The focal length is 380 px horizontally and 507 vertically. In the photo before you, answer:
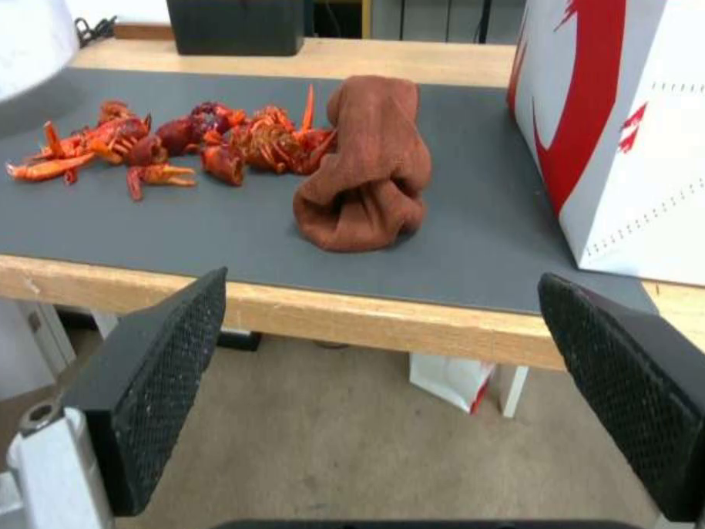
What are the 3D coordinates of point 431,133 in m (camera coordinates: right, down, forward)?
(0.088, -0.109, 0.419)

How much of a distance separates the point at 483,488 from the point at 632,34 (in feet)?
2.801

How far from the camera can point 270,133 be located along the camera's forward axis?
0.345 m

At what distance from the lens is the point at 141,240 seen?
0.273 metres

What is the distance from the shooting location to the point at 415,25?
248.1 cm

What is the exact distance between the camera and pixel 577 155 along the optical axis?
10.57 inches

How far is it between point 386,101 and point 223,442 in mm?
908

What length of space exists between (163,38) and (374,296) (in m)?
0.793

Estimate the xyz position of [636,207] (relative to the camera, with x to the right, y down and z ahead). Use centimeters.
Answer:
(17.8, -2.7, 23.6)

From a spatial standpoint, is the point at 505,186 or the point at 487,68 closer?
the point at 505,186

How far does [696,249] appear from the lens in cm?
23.9

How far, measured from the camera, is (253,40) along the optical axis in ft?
2.243

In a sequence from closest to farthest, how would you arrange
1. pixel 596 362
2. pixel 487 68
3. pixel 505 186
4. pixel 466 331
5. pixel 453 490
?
pixel 596 362, pixel 466 331, pixel 505 186, pixel 487 68, pixel 453 490

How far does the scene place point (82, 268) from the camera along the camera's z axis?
0.254m

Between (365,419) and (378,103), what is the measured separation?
33.01 inches

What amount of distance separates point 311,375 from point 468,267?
3.024ft

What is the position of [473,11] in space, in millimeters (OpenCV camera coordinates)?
(770, -1207, 2384)

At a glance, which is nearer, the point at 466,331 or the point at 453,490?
the point at 466,331

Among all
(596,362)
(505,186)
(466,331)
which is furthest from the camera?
(505,186)

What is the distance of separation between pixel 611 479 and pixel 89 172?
1122 mm

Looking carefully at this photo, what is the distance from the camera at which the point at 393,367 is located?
44.40 inches

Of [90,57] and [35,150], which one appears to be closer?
[35,150]

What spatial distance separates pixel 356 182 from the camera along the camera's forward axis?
0.815ft
